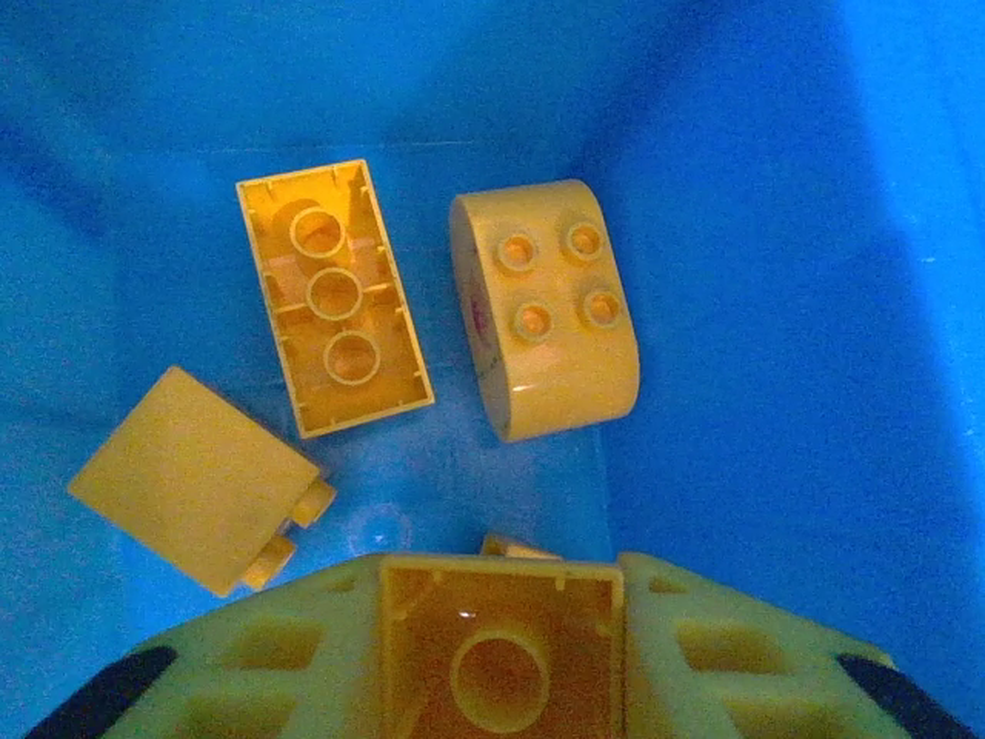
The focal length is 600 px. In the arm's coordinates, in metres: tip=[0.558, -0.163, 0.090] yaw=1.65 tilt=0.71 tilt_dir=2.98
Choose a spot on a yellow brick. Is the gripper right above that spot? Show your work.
Yellow brick: at (500, 638)
Spot straight below the gripper: (500, 588)
Gap right in the image ≈ -0.004 m
Gap up in the image ≈ -0.003 m
Image right, in the arm's axes = (cos(yaw), sin(yaw)) = (cos(1.65), sin(1.65)) = (-0.079, 0.997)
Image up, in the arm's axes = (-sin(yaw), cos(yaw)) = (-0.997, -0.079)
Move = gap right * image right + gap up * image up = -0.004 * (-0.079, 0.997) + (-0.003) * (-0.997, -0.079) = (0.003, -0.004) m
Target = tip + move = (0.558, -0.163) + (0.003, -0.004) = (0.561, -0.167) m
Length of the move = sqrt(0.003^2 + (-0.004)^2) = 0.005 m
Lined up (within 0.02 m)? 0.005 < 0.02, so yes
